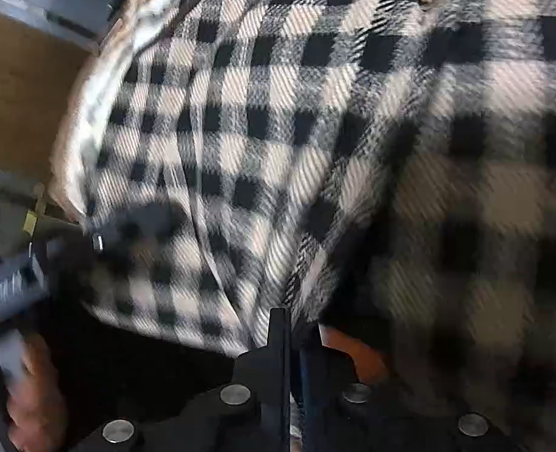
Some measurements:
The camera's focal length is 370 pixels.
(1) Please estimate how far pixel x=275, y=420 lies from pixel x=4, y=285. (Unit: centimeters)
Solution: roughly 13.1 cm
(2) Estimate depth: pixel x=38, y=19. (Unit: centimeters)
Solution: roughly 83.5 cm
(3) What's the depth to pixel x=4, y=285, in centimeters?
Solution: roughly 12.8 cm
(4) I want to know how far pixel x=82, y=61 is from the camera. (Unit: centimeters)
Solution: roughly 95.8 cm
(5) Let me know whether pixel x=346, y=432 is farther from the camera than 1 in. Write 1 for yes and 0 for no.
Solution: 1
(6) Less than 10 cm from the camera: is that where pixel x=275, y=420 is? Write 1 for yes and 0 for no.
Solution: 1
